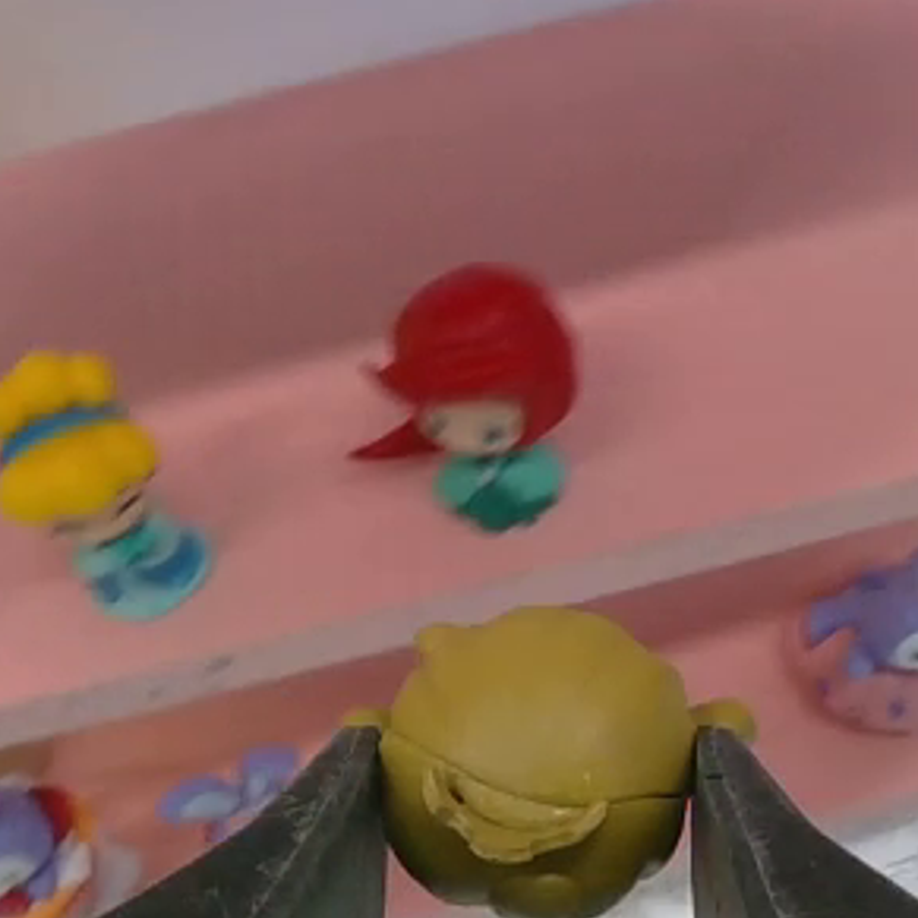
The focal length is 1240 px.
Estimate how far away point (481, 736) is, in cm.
13.4
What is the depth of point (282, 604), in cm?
25.0
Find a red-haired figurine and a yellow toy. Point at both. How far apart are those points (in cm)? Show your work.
Red-haired figurine: pixel (481, 367), depth ≈ 21.4 cm
Yellow toy: pixel (537, 739), depth ≈ 13.3 cm
Gap across the image ≈ 5.6 cm
Depth gap = 21.4 − 13.3 = 8.1 cm
Total distance = √(gap across the image² + depth gap²) = √(5.6² + 8.1²) = 9.8 cm
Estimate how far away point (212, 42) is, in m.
0.505
